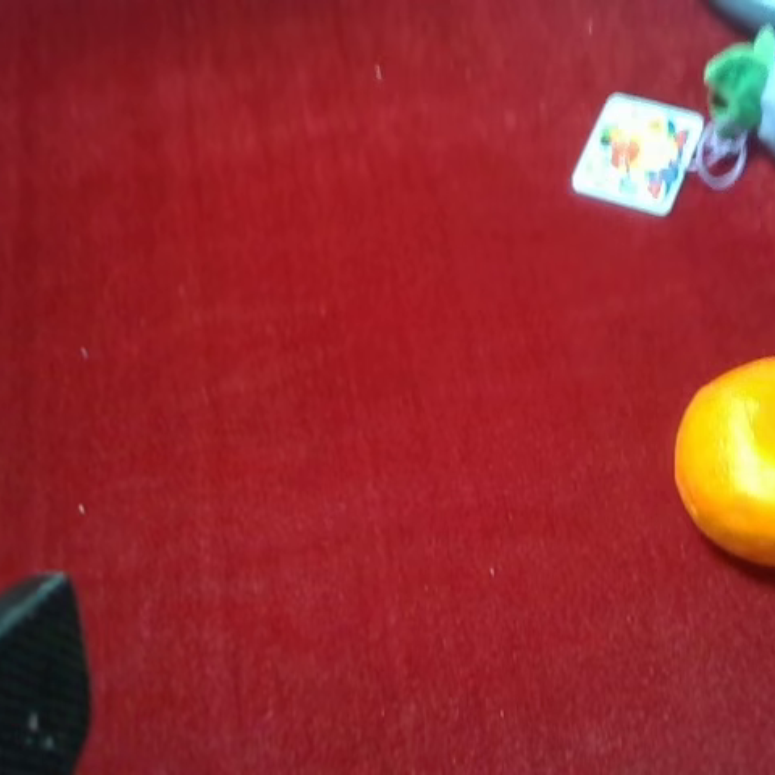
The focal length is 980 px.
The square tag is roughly five centimetres across.
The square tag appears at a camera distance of forty-seven centimetres.
